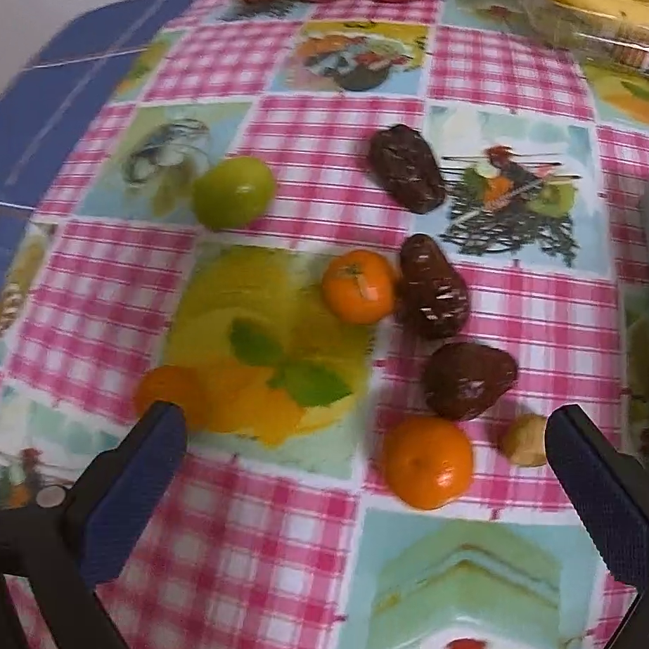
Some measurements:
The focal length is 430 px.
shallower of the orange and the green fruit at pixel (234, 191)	the orange
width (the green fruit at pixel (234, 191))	0.050 m
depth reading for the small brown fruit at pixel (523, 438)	0.160 m
